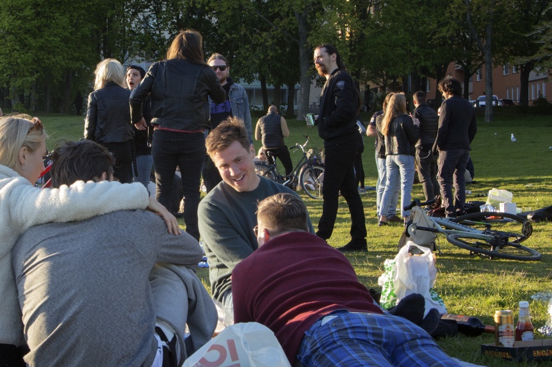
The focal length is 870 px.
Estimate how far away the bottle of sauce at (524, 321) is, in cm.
513.7
